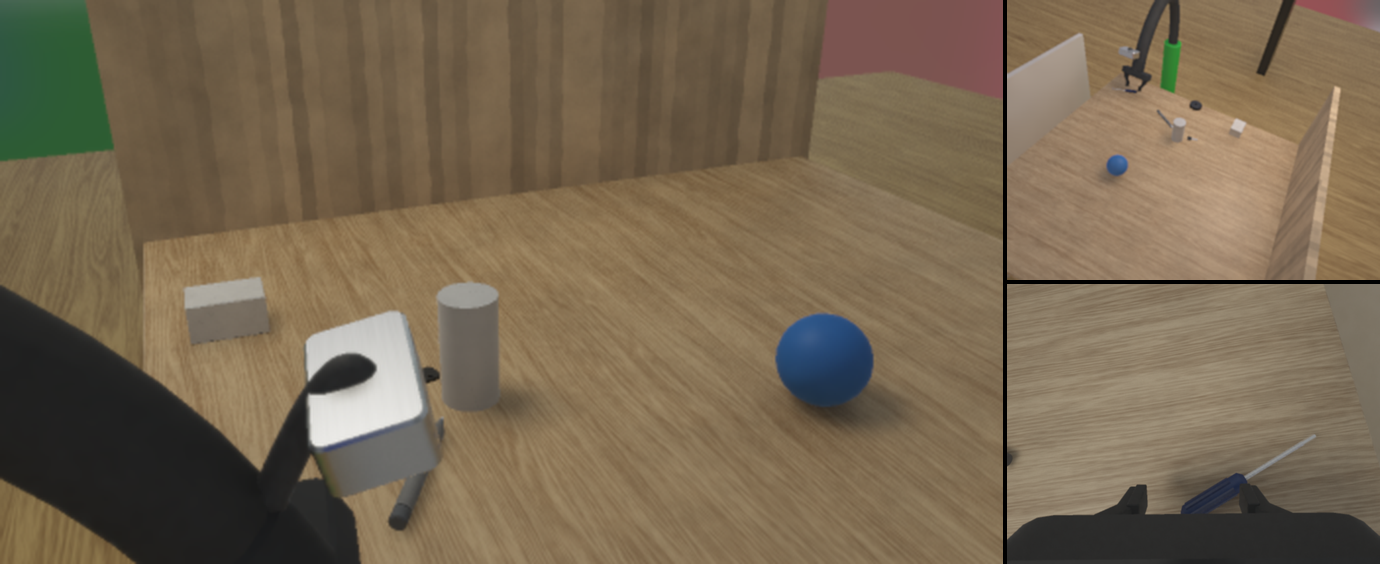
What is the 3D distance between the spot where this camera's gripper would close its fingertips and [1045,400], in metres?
0.143

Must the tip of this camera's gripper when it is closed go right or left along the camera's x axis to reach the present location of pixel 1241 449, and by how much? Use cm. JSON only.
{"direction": "right", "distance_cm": 3.4}

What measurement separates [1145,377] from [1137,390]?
0.012 metres

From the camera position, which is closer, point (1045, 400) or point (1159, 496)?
point (1159, 496)

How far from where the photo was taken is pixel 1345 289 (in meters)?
0.480

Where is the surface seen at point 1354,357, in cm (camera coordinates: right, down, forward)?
(32.1, -13.3, 48.3)

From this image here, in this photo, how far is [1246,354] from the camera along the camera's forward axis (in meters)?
0.187

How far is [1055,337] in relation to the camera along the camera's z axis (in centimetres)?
20.7

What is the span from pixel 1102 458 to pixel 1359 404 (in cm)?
18.8

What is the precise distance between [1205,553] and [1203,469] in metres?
0.107

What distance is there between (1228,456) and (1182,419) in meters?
0.043

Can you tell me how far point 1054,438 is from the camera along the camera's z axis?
0.187 meters

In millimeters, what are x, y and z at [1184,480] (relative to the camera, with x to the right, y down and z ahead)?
(-6, 39, 171)

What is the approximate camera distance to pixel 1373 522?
0.505 ft

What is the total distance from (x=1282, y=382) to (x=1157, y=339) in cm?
10.4

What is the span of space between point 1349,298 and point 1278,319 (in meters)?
0.405

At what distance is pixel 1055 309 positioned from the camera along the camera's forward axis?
0.214 metres

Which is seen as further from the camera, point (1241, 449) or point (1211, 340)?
point (1211, 340)

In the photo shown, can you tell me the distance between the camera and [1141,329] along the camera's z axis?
0.659 feet

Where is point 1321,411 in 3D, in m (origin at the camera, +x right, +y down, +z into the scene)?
(0.091, -0.009, 0.172)

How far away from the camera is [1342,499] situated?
15.9cm

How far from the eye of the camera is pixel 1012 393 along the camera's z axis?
0.653 feet

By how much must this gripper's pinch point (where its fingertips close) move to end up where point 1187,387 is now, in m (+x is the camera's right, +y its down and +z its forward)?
(-0.004, -0.069, 0.044)
